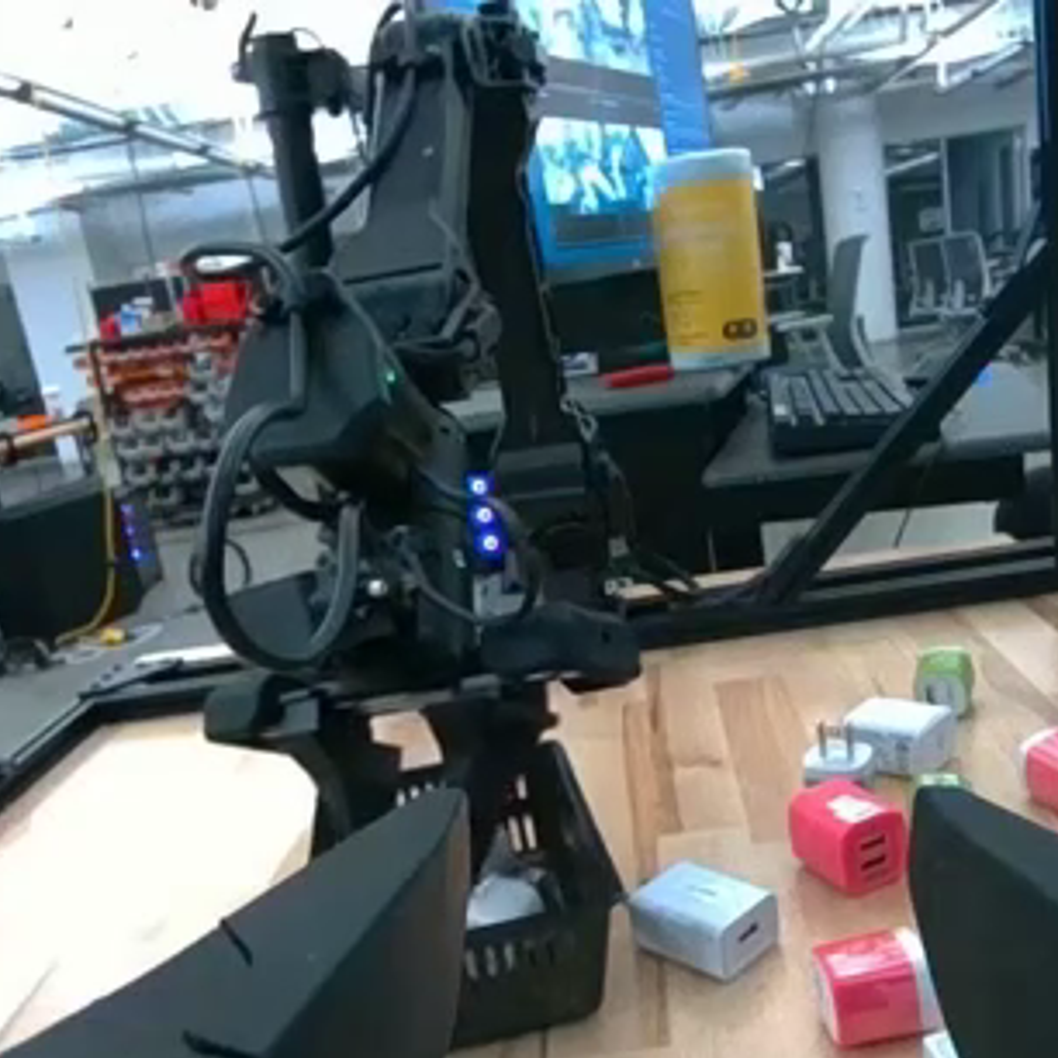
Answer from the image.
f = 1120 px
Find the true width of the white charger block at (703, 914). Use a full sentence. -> The white charger block at (703, 914) measures 35mm across.
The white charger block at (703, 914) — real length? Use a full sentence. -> Along its longest axis, the white charger block at (703, 914) measures 55mm.
